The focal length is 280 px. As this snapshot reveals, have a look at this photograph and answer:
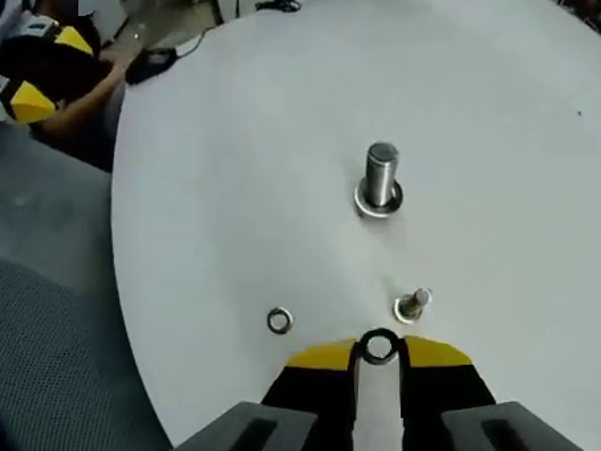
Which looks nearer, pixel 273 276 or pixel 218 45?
pixel 273 276

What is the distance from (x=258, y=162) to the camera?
253mm

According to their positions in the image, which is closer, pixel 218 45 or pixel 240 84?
pixel 240 84

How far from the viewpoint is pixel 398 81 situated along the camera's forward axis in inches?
10.64

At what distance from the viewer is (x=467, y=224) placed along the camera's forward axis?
0.19 m

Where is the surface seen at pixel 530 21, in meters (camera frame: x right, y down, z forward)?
(0.454, -0.447, 0.323)

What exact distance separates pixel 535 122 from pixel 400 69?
0.17 m

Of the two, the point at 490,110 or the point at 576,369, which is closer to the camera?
the point at 576,369

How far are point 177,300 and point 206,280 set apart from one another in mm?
33

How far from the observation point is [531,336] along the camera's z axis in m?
0.14

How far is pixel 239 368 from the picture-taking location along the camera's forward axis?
184 mm

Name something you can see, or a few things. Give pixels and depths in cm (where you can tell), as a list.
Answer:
- spare washer (279,321): 19.3 cm
- smaller bolt (411,301)
- table (559,150): 19.9 cm

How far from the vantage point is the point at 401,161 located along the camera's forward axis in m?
0.23

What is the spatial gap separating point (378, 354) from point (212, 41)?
0.50 m

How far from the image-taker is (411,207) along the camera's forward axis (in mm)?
207

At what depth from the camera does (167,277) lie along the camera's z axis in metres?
0.22

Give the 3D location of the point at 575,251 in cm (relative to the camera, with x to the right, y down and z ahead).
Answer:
(23.8, 2.7, 15.8)

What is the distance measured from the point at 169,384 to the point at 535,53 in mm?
645
